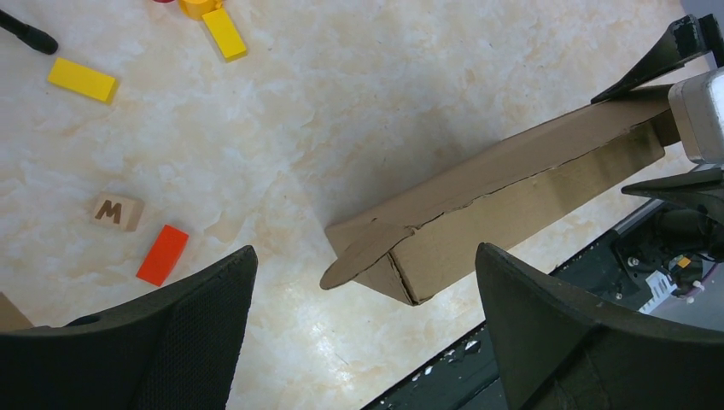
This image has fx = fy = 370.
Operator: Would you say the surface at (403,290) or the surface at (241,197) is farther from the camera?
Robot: the surface at (241,197)
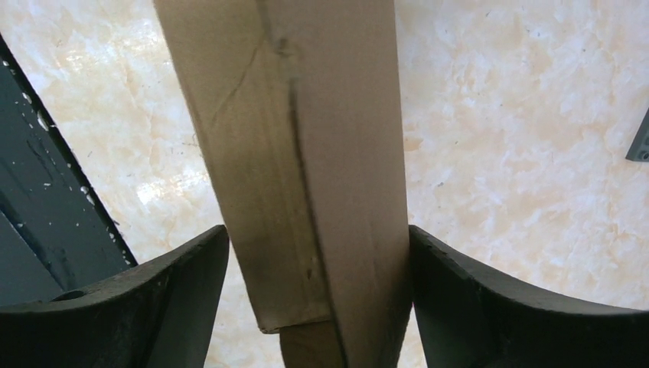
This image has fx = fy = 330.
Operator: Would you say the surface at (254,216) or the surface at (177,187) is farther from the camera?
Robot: the surface at (177,187)
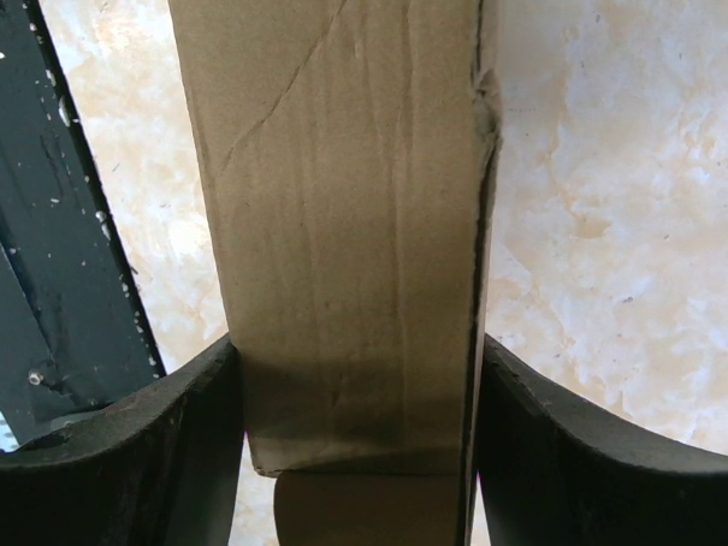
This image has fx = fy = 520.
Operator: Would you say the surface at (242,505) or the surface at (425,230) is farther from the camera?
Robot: the surface at (242,505)
